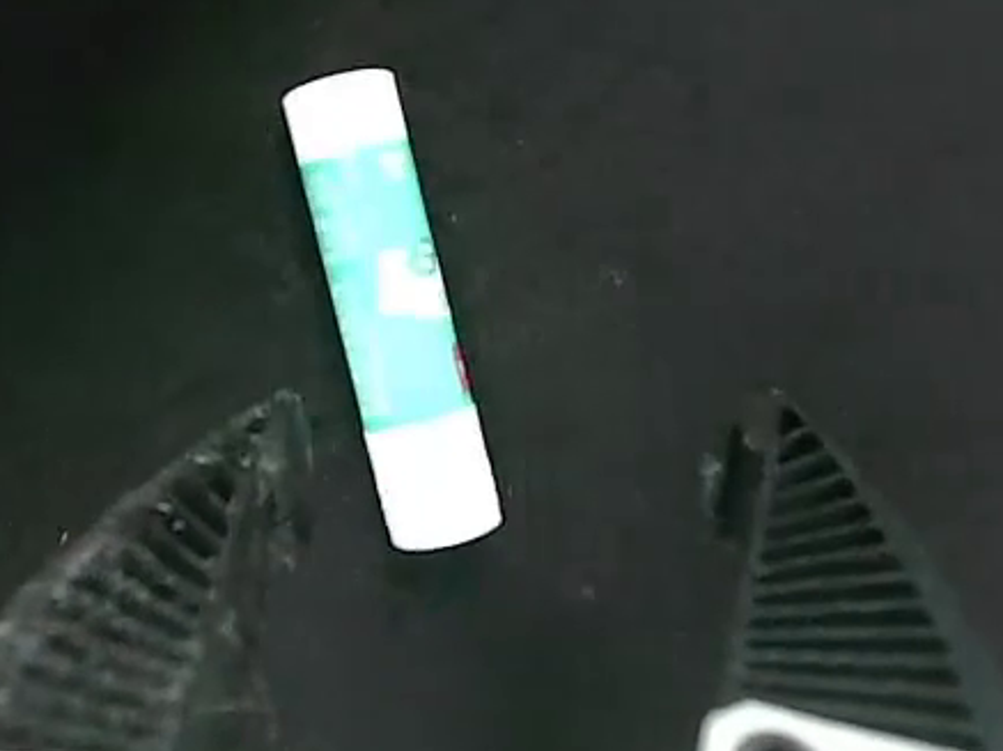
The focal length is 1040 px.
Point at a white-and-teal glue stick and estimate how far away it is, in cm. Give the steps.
Pixel: (386, 315)
Edge pixels: (334, 73), (451, 546)
Span in pixels = √((451 - 334)² + (546 - 73)²) = 487 px
Actual span ≈ 8.7 cm
Depth = focal length · actual span / span in pixels = 1040 · 8.7 / 487 = 18.6 cm
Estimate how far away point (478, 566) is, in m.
0.200
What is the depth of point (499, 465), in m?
0.202
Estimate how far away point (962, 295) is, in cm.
22.9
